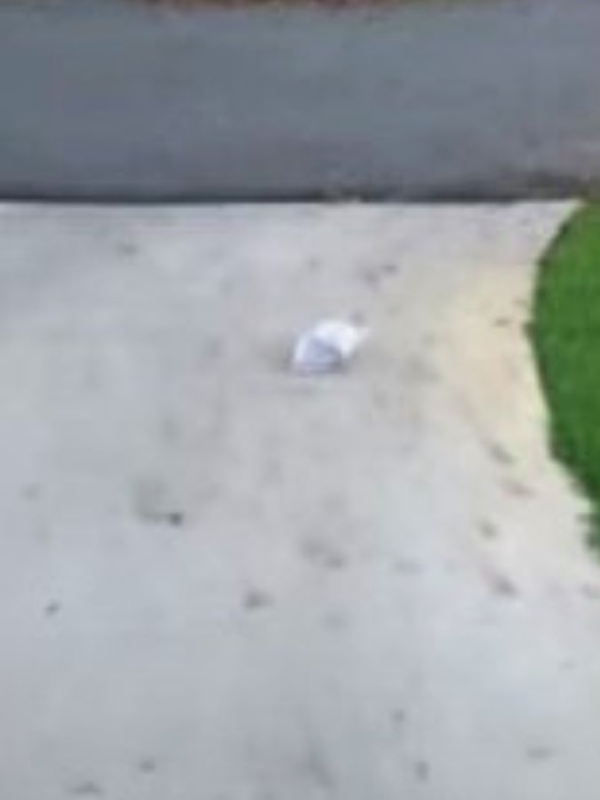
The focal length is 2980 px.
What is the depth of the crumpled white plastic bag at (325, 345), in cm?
732.0
